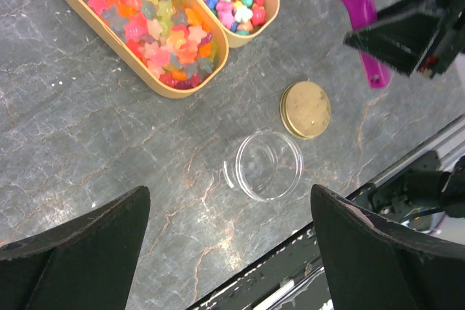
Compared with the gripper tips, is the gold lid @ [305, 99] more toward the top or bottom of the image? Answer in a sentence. The gold lid @ [305, 99] is closer to the top edge than the gripper tips.
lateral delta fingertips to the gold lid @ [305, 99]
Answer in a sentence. The off-center distance of the gold lid @ [305, 99] from the gripper centerline is 10.8 cm to the right.
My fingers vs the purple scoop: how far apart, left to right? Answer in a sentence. Relative to the jaws, the side-to-side position of the purple scoop is 13.9 cm to the right.
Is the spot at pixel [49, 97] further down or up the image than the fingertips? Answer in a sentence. In the image, the spot at pixel [49, 97] appears further up.
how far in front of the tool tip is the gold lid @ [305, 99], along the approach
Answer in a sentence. Looking down the gripper's axis, the fingertips are behind the gold lid @ [305, 99] by 23.6 cm.
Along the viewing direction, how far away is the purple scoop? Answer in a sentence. From where the picture was taken, the purple scoop is about 28.6 cm away.
